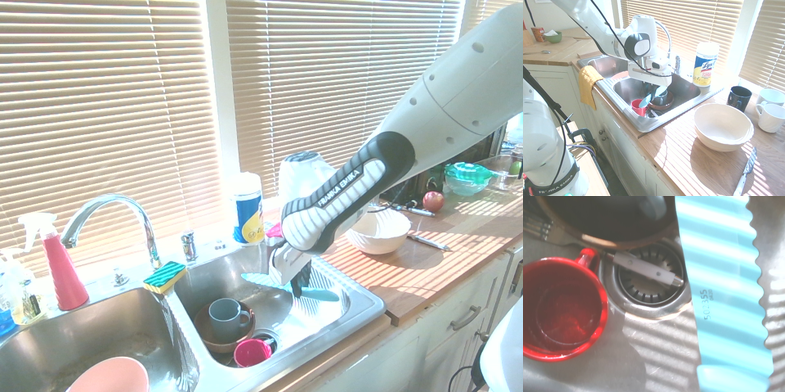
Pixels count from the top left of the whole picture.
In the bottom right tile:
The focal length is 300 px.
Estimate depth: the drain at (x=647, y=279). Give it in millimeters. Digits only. 365
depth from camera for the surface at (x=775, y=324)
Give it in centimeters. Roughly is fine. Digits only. 34
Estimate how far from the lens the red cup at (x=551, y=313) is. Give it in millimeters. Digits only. 328
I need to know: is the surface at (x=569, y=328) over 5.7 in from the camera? Yes
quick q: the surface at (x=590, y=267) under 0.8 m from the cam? Yes
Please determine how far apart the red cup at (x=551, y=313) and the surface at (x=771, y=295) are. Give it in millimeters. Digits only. 247
